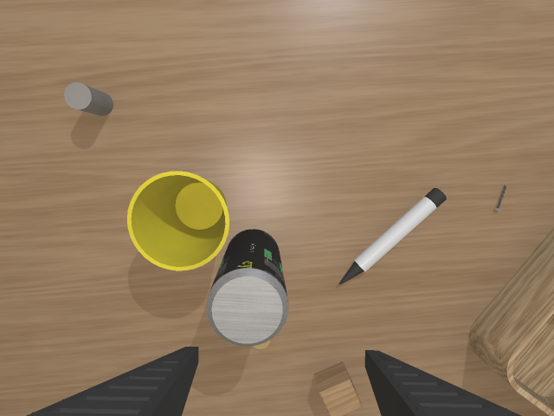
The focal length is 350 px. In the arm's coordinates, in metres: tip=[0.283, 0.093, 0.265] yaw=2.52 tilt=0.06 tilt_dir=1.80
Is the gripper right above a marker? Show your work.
Marker: at (396, 233)
Where the gripper would land: (269, 232)
Gap right in the image ≈ 0.123 m
Gap up in the image ≈ 0.004 m
Image right, in the arm's axes = (cos(yaw), sin(yaw)) = (cos(2.52), sin(2.52)) = (-0.813, 0.582)
Image up, in the arm's axes = (-sin(yaw), cos(yaw)) = (-0.582, -0.813)
Move = gap right × image right + gap up × image up = 0.123 × (-0.813, 0.582) + 0.004 × (-0.582, -0.813) = (-0.102, 0.068) m
Target = tip + move = (0.283, 0.093) + (-0.102, 0.068) = (0.181, 0.161) m
Distance to move = √((-0.102)² + 0.068²) = 0.123 m
Lined up (within 0.02 m)? 0.123 ≥ 0.02, so no
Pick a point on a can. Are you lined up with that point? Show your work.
Can: at (248, 290)
Where the gripper would land: (269, 232)
Gap right in the image ≈ -0.016 m
Gap up in the image ≈ -0.009 m
Image right, in the arm's axes = (cos(yaw), sin(yaw)) = (cos(2.52), sin(2.52)) = (-0.813, 0.582)
Image up, in the arm's axes = (-sin(yaw), cos(yaw)) = (-0.582, -0.813)
Move = gap right × image right + gap up × image up = -0.016 × (-0.813, 0.582) + (-0.009) × (-0.582, -0.813) = (0.018, -0.002) m
Target = tip + move = (0.283, 0.093) + (0.018, -0.002) = (0.301, 0.091) m
Distance to move = √(0.018² + (-0.002)²) = 0.018 m
Lined up (within 0.02 m)? 0.018 < 0.02, so yes
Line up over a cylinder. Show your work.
Cylinder: at (88, 99)
Where the gripper would land: (269, 232)
Gap right in the image ≈ -0.152 m
Gap up in the image ≈ 0.118 m
Image right, in the arm's axes = (cos(yaw), sin(yaw)) = (cos(2.52), sin(2.52)) = (-0.813, 0.582)
Image up, in the arm's axes = (-sin(yaw), cos(yaw)) = (-0.582, -0.813)
Move = gap right × image right + gap up × image up = -0.152 × (-0.813, 0.582) + 0.118 × (-0.582, -0.813) = (0.055, -0.184) m
Target = tip + move = (0.283, 0.093) + (0.055, -0.184) = (0.338, -0.091) m
Distance to move = √(0.055² + (-0.184)²) = 0.192 m
Lined up before moving (within 0.02 m)? 0.192 ≥ 0.02, so no
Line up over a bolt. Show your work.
Bolt: at (500, 198)
Where the gripper would land: (269, 232)
Gap right in the image ≈ 0.232 m
Gap up in the image ≈ 0.039 m
Image right, in the arm's axes = (cos(yaw), sin(yaw)) = (cos(2.52), sin(2.52)) = (-0.813, 0.582)
Image up, in the arm's axes = (-sin(yaw), cos(yaw)) = (-0.582, -0.813)
Move = gap right × image right + gap up × image up = 0.232 × (-0.813, 0.582) + 0.039 × (-0.582, -0.813) = (-0.211, 0.103) m
Target = tip + move = (0.283, 0.093) + (-0.211, 0.103) = (0.072, 0.196) m
Distance to move = √((-0.211)² + 0.103²) = 0.235 m
Lined up before moving (within 0.02 m)? 0.235 ≥ 0.02, so no
